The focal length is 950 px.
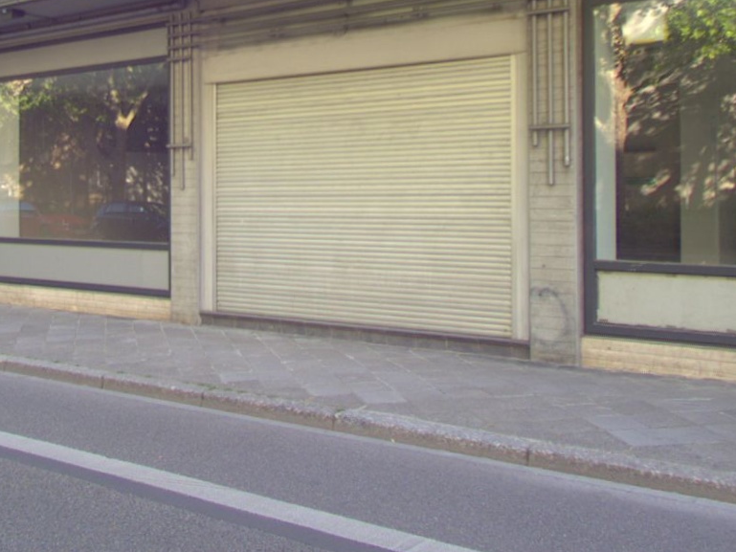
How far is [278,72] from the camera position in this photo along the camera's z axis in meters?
9.71

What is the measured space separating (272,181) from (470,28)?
2.51 m

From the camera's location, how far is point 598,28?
328 inches

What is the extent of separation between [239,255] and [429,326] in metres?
2.22

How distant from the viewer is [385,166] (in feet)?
30.2

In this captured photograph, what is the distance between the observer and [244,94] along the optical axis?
996 cm

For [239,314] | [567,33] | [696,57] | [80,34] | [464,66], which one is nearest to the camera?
[567,33]

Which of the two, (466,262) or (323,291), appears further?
(323,291)

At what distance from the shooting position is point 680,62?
12.9 meters

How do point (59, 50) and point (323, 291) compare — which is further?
point (59, 50)

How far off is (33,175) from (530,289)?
12.4 metres

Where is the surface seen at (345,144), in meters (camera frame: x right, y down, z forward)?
(-0.22, -1.25, 9.47)

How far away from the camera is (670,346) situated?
818 centimetres

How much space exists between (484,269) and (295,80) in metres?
2.64

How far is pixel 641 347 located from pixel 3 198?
8.45m

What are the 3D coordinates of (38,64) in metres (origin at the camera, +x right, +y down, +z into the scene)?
(-4.14, -2.59, 11.48)

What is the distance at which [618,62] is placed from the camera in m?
8.90

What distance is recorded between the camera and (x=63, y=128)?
61.5ft

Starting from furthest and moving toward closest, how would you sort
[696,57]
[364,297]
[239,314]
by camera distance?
[696,57], [239,314], [364,297]

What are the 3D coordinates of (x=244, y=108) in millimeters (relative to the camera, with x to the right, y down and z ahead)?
(-1275, -1699, 9947)

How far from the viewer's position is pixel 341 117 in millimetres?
9437

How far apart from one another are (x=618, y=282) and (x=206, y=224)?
419 cm

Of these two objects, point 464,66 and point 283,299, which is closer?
point 464,66
